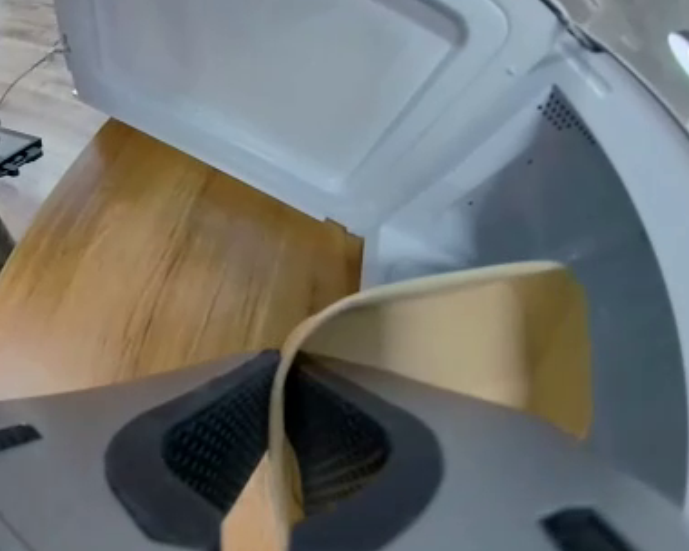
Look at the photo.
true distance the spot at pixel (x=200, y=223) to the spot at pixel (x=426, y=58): 0.22 meters
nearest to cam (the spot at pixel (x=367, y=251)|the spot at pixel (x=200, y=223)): the spot at pixel (x=200, y=223)
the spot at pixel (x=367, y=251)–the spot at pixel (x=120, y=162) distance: 0.26 meters
